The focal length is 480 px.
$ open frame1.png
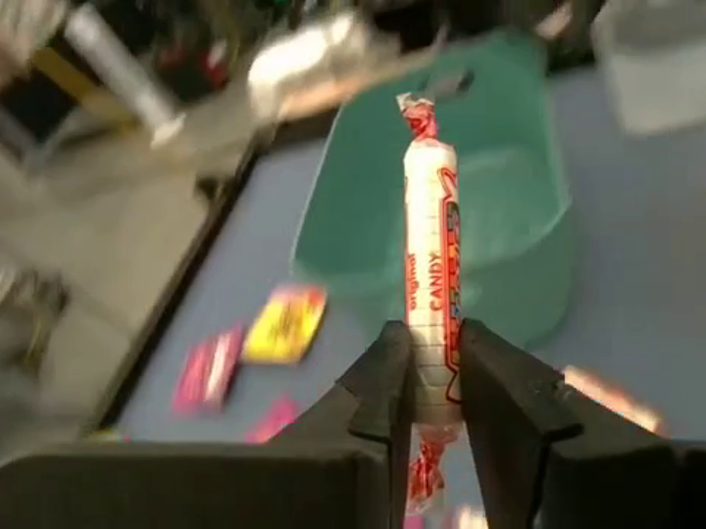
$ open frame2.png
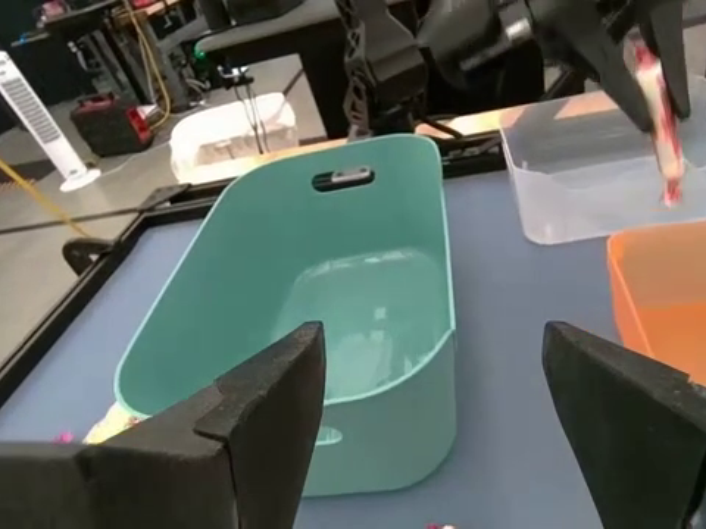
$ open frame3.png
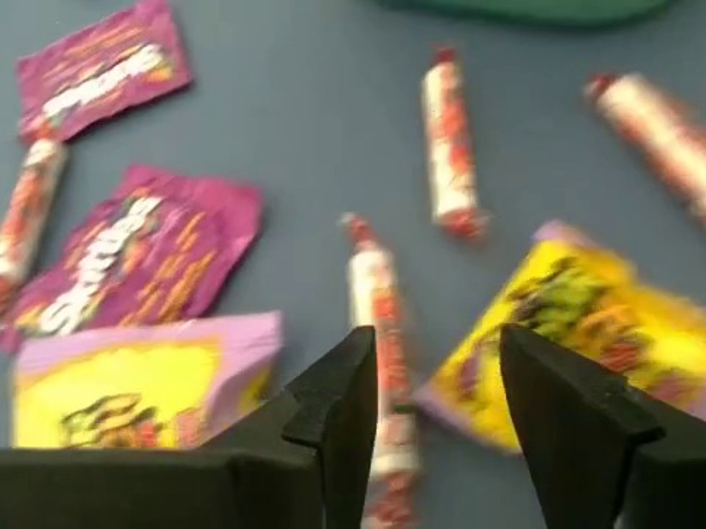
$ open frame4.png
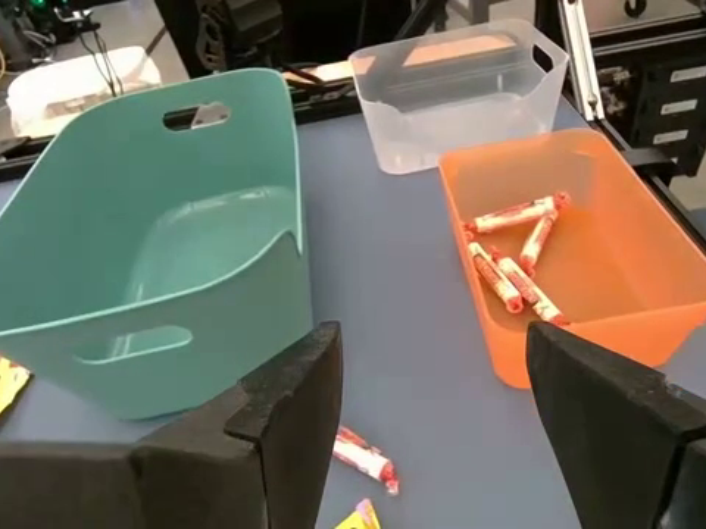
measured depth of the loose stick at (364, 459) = 26cm
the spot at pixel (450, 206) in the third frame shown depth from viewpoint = 15cm
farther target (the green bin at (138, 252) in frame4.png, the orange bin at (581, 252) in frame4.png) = the green bin
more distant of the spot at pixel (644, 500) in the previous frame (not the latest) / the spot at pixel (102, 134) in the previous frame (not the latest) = the spot at pixel (102, 134) in the previous frame (not the latest)
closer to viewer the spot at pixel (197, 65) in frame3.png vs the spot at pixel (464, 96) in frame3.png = the spot at pixel (464, 96) in frame3.png
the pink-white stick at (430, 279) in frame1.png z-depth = 10cm
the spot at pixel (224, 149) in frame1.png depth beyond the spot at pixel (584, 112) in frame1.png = 296cm
